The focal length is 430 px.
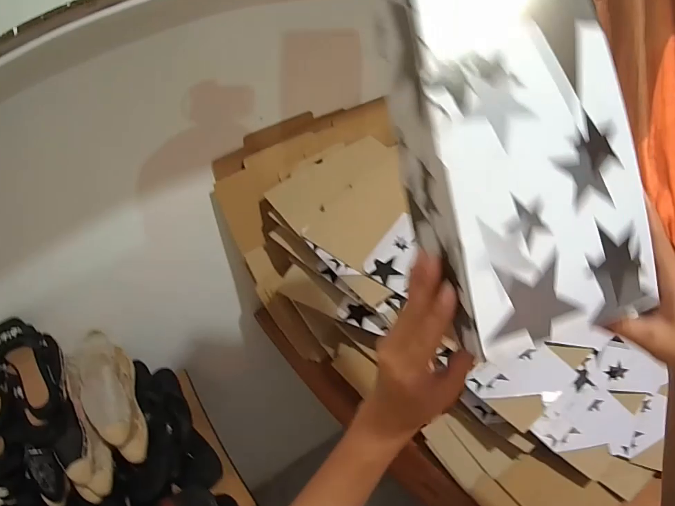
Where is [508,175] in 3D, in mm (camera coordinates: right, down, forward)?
(96, -43, 223)

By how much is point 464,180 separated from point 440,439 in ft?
1.764

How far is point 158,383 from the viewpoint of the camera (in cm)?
84.3

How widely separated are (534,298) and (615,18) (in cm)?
67.5

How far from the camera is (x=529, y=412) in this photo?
0.551 m

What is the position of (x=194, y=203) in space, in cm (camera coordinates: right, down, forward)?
(-28.5, -8.8, 79.9)

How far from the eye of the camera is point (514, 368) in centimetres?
58.9

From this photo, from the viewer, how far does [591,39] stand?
0.745ft

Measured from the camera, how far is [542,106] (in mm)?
226

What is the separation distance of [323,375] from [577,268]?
665mm

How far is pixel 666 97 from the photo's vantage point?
0.608 meters

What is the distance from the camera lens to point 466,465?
594mm

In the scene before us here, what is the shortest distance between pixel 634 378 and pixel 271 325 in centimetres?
69.9

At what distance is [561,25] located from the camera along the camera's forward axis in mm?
226

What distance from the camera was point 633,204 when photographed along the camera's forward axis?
0.230 metres

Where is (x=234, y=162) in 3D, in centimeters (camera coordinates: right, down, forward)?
(-20.9, -17.0, 81.4)
